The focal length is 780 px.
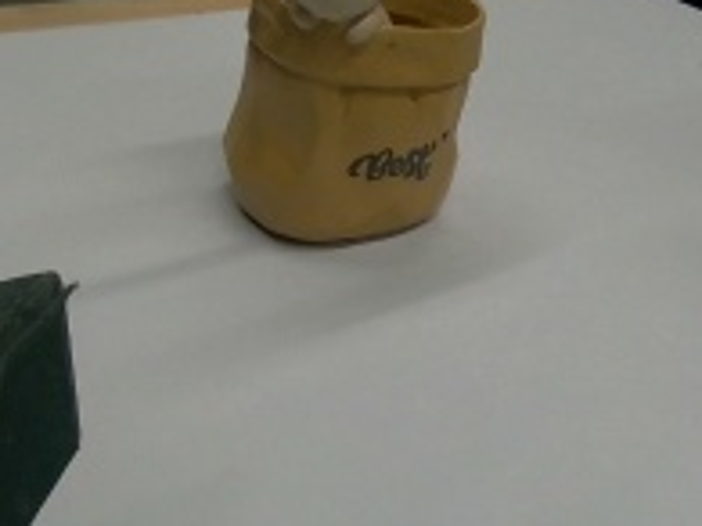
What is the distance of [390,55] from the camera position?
0.772 feet

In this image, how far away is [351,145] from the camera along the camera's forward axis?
24.8 centimetres

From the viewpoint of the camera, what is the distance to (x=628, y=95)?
43.5 cm

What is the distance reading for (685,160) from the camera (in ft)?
1.219

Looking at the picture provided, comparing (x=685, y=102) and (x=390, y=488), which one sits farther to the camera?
(x=685, y=102)

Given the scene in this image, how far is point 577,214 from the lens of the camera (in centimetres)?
31.5

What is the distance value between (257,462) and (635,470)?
98 mm

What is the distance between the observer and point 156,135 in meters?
0.323

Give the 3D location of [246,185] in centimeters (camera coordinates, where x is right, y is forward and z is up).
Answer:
(-3.5, 26.5, 2.6)

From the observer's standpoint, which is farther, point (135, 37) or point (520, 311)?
point (135, 37)

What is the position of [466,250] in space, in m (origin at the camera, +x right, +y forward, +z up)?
(0.041, 0.281, 0.005)

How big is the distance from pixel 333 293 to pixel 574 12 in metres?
0.398

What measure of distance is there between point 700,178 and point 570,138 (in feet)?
0.201

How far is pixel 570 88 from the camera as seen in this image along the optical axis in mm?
434

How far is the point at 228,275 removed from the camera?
250 millimetres

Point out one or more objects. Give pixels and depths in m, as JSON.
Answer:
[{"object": "tan bear pot", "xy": [351, 109], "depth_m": 0.241}]

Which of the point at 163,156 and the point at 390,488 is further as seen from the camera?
the point at 163,156

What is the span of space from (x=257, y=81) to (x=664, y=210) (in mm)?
180
